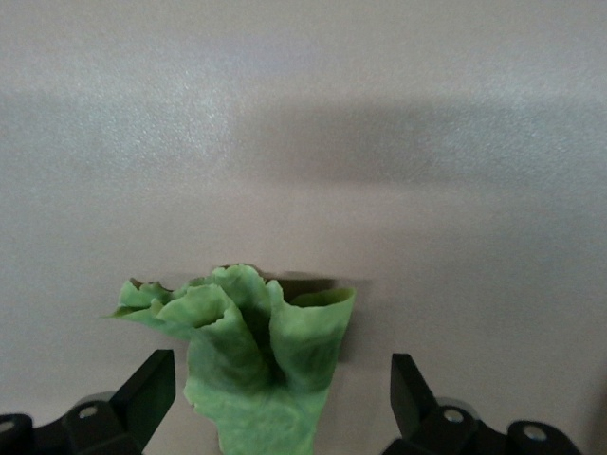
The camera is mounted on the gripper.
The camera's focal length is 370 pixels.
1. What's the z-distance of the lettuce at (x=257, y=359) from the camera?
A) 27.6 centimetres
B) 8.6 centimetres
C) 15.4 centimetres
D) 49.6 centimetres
C) 15.4 centimetres
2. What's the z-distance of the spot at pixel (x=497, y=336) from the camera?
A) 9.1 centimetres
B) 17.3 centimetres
B) 17.3 centimetres
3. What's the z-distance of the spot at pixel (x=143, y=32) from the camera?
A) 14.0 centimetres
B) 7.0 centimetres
A) 14.0 centimetres
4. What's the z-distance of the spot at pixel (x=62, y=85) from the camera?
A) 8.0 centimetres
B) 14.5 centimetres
B) 14.5 centimetres
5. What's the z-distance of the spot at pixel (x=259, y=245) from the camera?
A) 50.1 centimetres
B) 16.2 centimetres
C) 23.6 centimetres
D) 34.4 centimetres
B) 16.2 centimetres
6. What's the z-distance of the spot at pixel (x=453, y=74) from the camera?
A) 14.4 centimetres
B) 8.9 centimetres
A) 14.4 centimetres
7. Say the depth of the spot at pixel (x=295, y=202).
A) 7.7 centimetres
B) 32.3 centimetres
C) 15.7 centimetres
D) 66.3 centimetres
C) 15.7 centimetres
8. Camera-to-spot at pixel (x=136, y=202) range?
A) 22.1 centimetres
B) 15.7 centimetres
B) 15.7 centimetres
